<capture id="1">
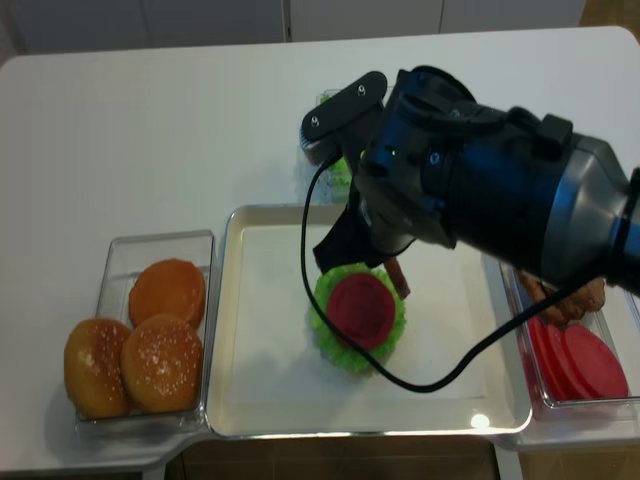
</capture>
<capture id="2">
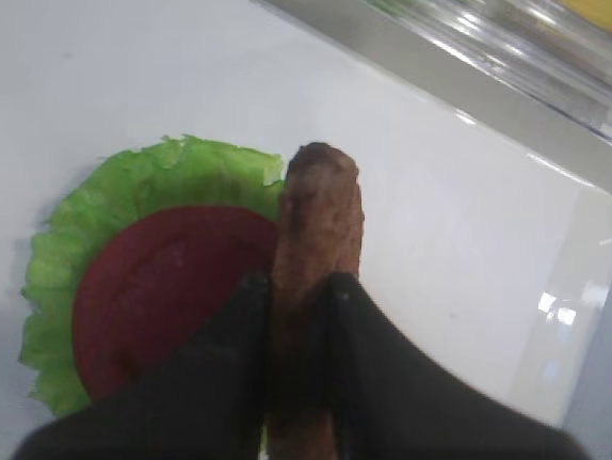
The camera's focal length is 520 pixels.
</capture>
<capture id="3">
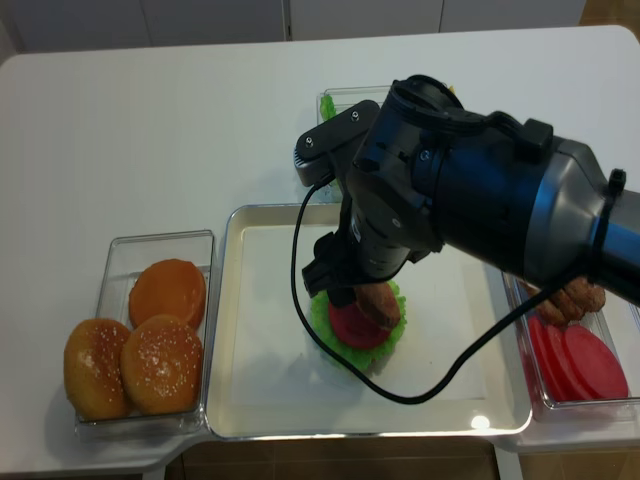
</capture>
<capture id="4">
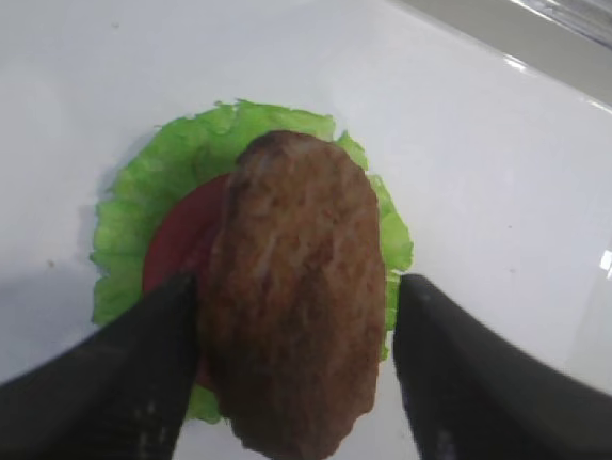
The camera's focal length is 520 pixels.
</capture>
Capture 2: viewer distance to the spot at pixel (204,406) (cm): 6.5
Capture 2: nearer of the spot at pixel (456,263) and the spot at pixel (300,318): spot at pixel (300,318)
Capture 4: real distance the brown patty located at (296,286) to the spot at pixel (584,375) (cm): 18.6
